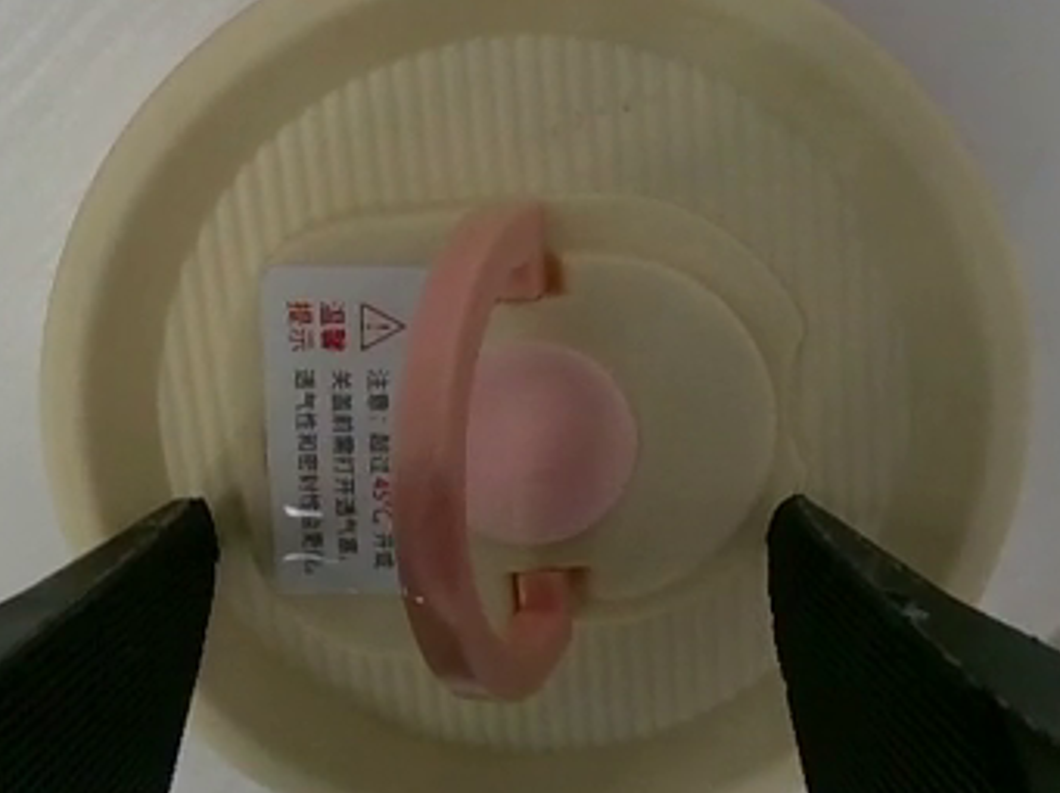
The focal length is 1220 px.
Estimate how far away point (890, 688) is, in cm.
10.1
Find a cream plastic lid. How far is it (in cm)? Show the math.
Location: (744, 175)
Endpoints: (198, 729), (858, 36)
Size in the image = √((858 - 198)² + (729 - 36)²) = 957 px
True size ≈ 10.8 cm
Distance from the camera = focal length · true size / size in the image = 1220 · 10.8 / 957 = 13.8 cm
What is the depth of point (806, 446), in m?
0.138
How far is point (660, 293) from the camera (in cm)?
13.3
